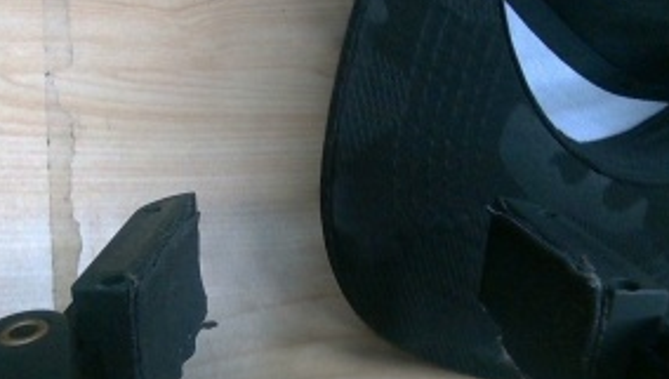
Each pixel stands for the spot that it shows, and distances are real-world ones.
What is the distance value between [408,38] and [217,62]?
0.105m

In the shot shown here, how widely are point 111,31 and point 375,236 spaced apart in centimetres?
14.1

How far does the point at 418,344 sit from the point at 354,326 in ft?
0.093

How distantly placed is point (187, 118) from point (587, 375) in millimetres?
154

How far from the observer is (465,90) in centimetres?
12.7

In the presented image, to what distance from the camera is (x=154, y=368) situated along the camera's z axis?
0.074 meters

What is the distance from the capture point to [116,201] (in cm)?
16.2

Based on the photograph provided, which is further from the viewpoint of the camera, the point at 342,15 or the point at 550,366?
the point at 342,15

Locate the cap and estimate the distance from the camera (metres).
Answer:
[455,156], 0.131 metres

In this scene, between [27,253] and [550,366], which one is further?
[27,253]

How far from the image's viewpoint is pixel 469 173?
13.3 centimetres

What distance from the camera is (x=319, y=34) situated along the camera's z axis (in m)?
0.230

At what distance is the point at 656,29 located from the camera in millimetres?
228

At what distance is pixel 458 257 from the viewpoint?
0.131m

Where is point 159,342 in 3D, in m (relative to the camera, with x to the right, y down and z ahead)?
(-0.027, 0.023, 0.075)

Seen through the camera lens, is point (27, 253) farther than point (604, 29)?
No

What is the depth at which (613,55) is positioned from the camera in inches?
9.41

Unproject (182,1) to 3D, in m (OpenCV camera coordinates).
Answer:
(-0.065, -0.080, 0.218)
